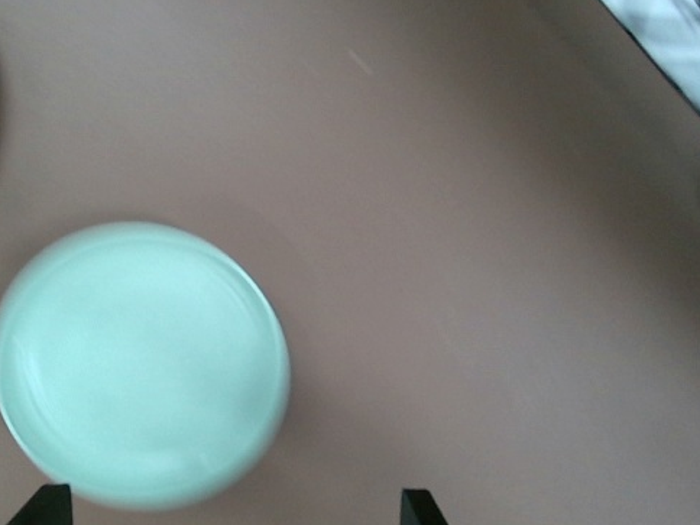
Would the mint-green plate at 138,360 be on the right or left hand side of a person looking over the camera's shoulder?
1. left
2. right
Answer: 1. left
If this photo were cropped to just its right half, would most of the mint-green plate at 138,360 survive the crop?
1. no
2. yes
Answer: 1. no
